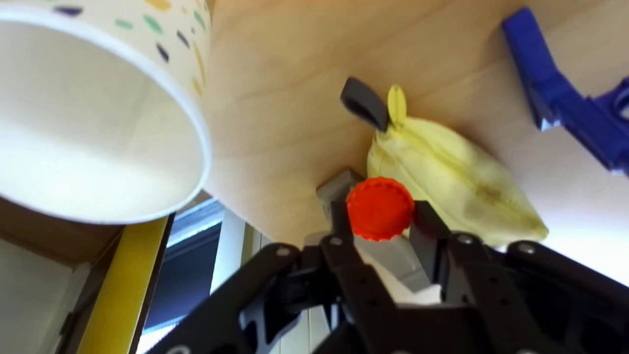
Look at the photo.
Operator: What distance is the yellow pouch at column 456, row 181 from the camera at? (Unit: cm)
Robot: About 26.0 centimetres
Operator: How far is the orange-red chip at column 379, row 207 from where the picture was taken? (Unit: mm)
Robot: About 158 millimetres
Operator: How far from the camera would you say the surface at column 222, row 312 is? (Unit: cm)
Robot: About 9.2 centimetres
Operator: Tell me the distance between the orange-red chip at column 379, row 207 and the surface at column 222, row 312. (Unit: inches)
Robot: About 3.4 inches
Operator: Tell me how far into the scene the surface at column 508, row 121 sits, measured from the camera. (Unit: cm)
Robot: About 27.2 centimetres
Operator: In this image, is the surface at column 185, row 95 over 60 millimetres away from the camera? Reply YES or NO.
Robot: YES
